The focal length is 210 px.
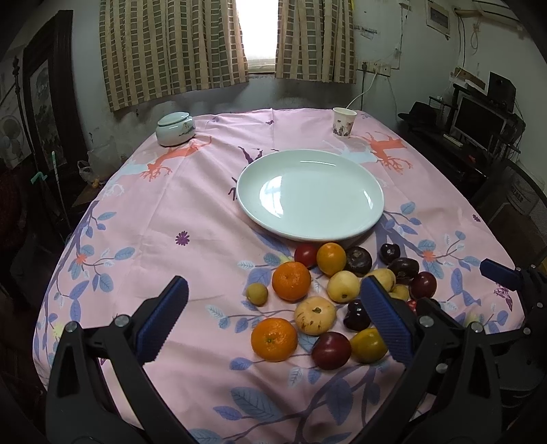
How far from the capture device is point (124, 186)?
1.384 feet

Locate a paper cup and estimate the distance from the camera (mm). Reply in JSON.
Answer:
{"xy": [344, 122], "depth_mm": 535}

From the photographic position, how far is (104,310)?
202mm

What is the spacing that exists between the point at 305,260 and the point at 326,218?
9.8cm

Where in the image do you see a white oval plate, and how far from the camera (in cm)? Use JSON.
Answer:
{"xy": [274, 164], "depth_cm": 42.4}

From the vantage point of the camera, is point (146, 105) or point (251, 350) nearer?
point (251, 350)

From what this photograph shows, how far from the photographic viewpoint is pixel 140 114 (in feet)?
3.504

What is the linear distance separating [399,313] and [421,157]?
1.976 ft

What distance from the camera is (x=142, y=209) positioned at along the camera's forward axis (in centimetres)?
36.1

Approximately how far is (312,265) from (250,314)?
99mm

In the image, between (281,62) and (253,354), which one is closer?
(253,354)

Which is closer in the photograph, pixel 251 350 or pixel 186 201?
pixel 251 350

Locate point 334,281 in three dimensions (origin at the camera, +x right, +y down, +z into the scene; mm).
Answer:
(69, 74, 224)

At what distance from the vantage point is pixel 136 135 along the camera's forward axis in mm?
1143

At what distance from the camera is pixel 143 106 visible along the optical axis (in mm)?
1038

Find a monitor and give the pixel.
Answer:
(477, 121)

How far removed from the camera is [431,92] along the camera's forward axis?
40.30 inches

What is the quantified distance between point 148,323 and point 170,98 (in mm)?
1389

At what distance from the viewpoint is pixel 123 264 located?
0.267 meters

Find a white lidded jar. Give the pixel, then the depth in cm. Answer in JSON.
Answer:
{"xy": [175, 129], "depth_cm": 55.4}

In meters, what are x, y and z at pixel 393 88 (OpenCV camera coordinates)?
(0.818, -0.879, 1.064)
